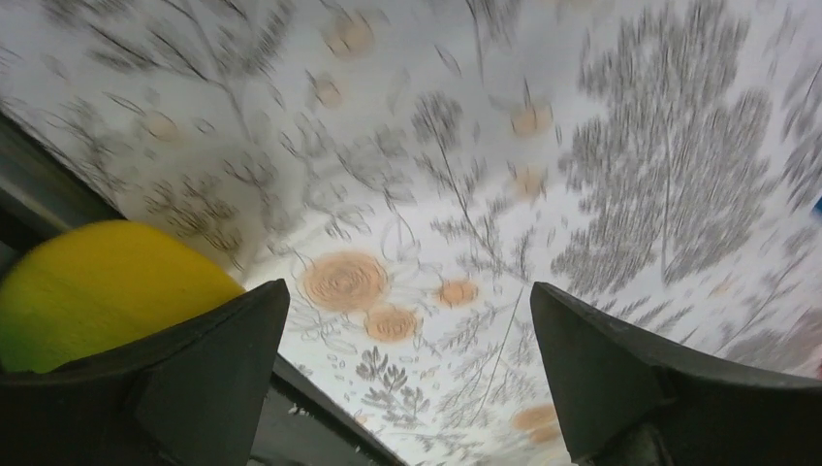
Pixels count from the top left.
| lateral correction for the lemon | Left. |
